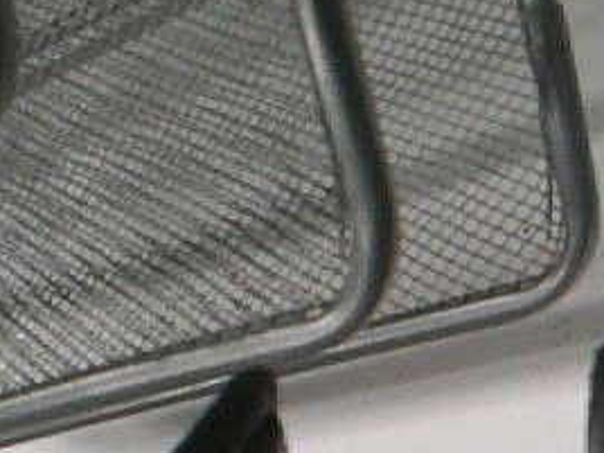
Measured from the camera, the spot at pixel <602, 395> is 10 centimetres away.
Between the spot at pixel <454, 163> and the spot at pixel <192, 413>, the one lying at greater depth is the spot at pixel <192, 413>.
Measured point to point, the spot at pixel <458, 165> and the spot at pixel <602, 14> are 5 centimetres apart.
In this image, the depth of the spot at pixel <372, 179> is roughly 13 centimetres.
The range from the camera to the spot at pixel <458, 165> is 27 centimetres.
